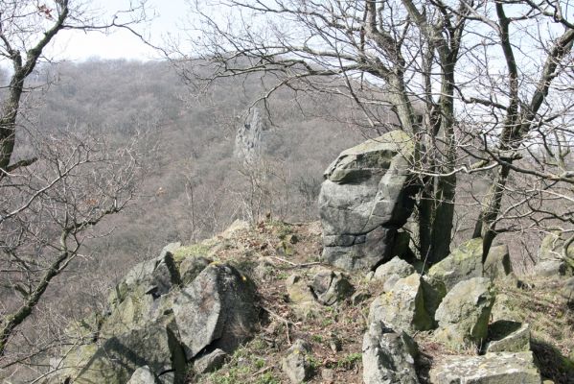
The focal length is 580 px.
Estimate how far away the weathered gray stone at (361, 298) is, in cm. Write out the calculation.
Edges: (350, 301), (368, 292)
Physical size ≈ 24.6 cm
Size in the image = √((368 − 350)² + (301 − 292)²) = 20 px
Distance = focal length × physical size / size in the image = 580 × 24.6 / 20 = 713.4 cm
